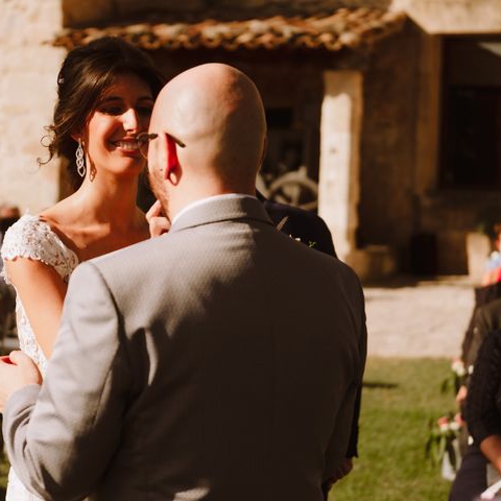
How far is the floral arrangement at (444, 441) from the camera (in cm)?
650.0
